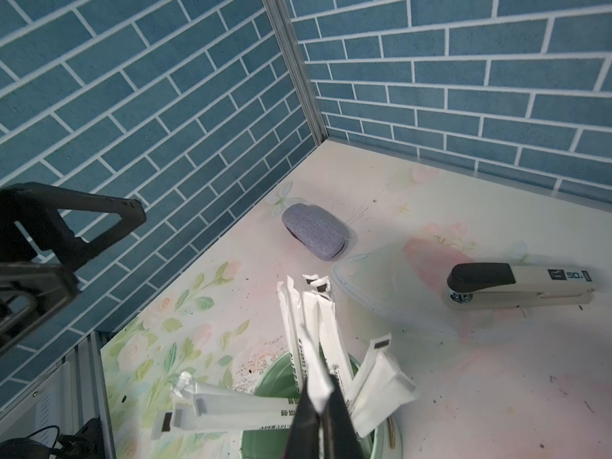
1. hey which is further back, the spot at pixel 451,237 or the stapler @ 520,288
the spot at pixel 451,237
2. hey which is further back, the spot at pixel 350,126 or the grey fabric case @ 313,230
the spot at pixel 350,126
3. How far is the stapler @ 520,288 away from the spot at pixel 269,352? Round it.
approx. 34 centimeters
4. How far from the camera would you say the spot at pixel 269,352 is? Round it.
approx. 40 centimeters
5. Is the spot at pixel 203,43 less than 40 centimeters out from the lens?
no
